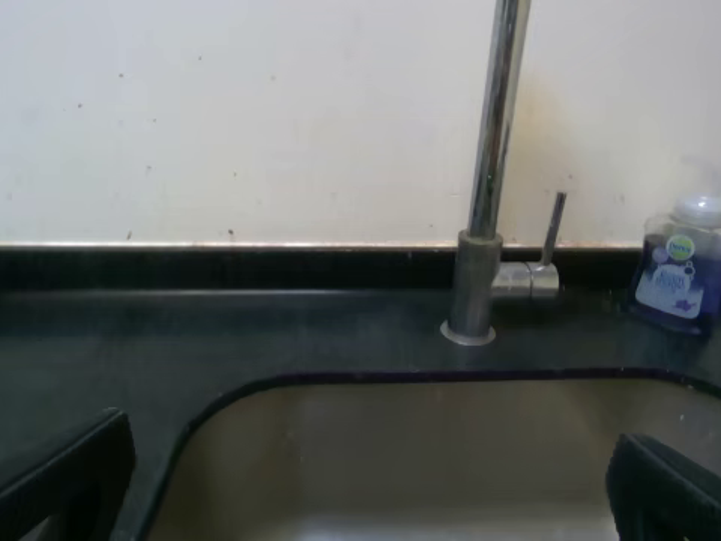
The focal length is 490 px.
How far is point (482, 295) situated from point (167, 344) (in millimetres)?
237

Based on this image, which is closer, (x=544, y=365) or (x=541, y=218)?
(x=544, y=365)

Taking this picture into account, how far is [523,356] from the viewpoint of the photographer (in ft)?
1.172

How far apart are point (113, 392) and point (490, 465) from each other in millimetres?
253

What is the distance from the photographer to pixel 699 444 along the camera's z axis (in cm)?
33.6

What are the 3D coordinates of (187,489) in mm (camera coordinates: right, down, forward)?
(-96, 121, 271)

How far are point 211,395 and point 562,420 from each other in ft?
0.792

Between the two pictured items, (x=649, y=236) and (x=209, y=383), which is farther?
(x=649, y=236)

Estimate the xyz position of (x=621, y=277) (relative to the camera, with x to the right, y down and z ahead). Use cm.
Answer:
(24.2, 0.6, 44.6)

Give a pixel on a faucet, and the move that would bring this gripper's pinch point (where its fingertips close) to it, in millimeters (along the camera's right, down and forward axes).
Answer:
[493,166], offset (88, -101, 235)

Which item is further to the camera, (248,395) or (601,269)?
(601,269)

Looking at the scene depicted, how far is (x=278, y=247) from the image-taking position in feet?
1.399

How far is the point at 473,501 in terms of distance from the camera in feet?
0.994

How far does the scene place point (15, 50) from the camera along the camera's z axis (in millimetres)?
367

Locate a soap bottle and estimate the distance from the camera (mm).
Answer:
[676, 271], 385 mm

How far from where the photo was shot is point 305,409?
33.2 cm

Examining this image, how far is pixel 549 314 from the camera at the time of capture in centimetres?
41.0

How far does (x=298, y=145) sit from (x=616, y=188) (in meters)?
0.283

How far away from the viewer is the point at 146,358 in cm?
35.1
